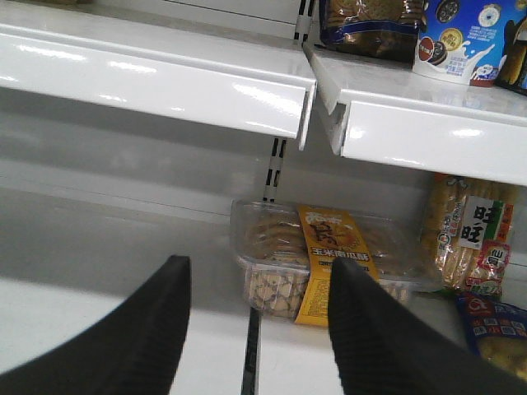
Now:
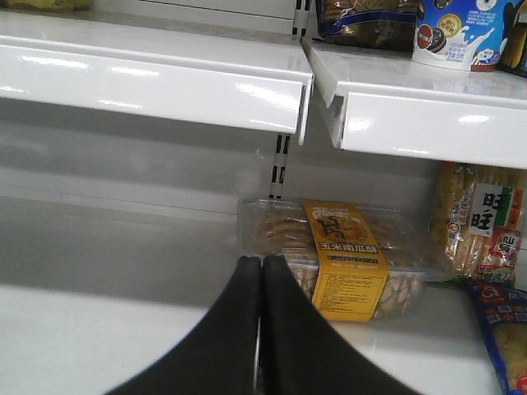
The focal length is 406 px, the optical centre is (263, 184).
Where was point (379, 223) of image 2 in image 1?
[371, 231]
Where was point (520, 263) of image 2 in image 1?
[507, 277]
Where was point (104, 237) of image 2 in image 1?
[95, 232]
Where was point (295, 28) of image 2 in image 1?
[297, 33]
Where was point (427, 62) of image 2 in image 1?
[427, 74]
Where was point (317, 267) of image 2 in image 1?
[308, 272]
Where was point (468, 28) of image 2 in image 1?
[469, 43]
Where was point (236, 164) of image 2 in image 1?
[232, 166]
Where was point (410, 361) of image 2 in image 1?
hidden
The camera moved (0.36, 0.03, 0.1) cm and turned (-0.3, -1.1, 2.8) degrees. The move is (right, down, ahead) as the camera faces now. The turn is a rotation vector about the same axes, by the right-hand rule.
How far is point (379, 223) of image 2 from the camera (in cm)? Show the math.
Match in image 1: (371, 231)
Lens distortion: small
Corrected for the turn = (371, 231) rotated by (0.3, 1.1, -2.8) degrees = (381, 224)
Parallax in x = 381 − 379 = 2 px, too small to triangulate
Depth ≈ 52.2 cm
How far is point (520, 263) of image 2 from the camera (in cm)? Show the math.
Match in image 1: (507, 277)
Lens distortion: small
Corrected for the turn = (507, 277) rotated by (0.3, 1.1, -2.8) degrees = (522, 264)
Parallax in x = 522 − 520 = 2 px, too small to triangulate
Depth ≈ 63.3 cm
